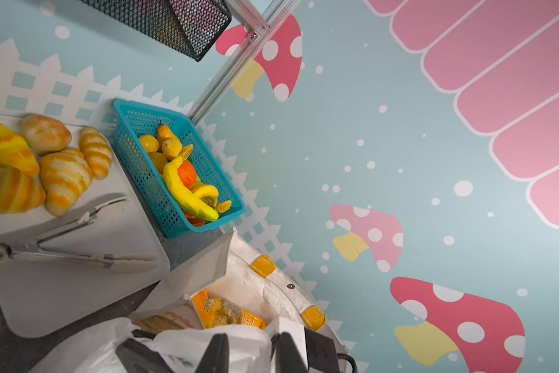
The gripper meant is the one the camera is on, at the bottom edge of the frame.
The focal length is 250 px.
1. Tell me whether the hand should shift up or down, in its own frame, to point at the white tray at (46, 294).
Move the gripper down.
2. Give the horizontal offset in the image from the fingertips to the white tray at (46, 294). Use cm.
It comes to 29.7 centimeters left.
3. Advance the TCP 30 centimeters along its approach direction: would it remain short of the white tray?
no
